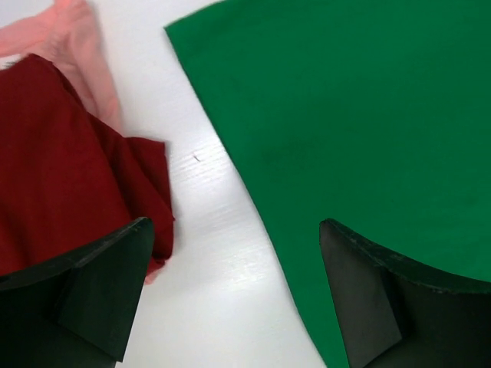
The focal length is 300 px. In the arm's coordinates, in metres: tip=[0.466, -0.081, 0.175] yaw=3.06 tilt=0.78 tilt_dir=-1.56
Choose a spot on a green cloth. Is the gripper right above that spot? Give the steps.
Green cloth: pixel (348, 106)
Spot straight below the gripper: (256, 187)
Offset right in the image: about 0.089 m
Offset up in the image: about 0.078 m
Image right, in the arm's axes = (cos(yaw), sin(yaw)) = (cos(3.06), sin(3.06)) = (-0.997, 0.082)
Image up, in the arm's axes = (-sin(yaw), cos(yaw)) = (-0.082, -0.997)
Move = offset right * image right + offset up * image up = 0.089 * (-0.997, 0.082) + 0.078 * (-0.082, -0.997) = (-0.095, -0.070) m
New position = tip + move = (0.466, -0.081) + (-0.095, -0.070) = (0.371, -0.151) m
Length of the move = sqrt((-0.095)^2 + (-0.070)^2) = 0.118 m
Lined up (within 0.02 m)? 0.118 >= 0.02, so no
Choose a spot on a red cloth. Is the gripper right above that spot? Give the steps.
Red cloth: pixel (77, 180)
Spot straight below the gripper: (256, 187)
Offset right in the image: about -0.148 m
Offset up in the image: about 0.013 m
Image right, in the arm's axes = (cos(yaw), sin(yaw)) = (cos(3.06), sin(3.06)) = (-0.997, 0.082)
Image up, in the arm's axes = (-sin(yaw), cos(yaw)) = (-0.082, -0.997)
Move = offset right * image right + offset up * image up = -0.148 * (-0.997, 0.082) + 0.013 * (-0.082, -0.997) = (0.146, -0.025) m
New position = tip + move = (0.466, -0.081) + (0.146, -0.025) = (0.612, -0.106) m
Length of the move = sqrt(0.146^2 + (-0.025)^2) = 0.148 m
Lined up (within 0.02 m)? 0.148 >= 0.02, so no
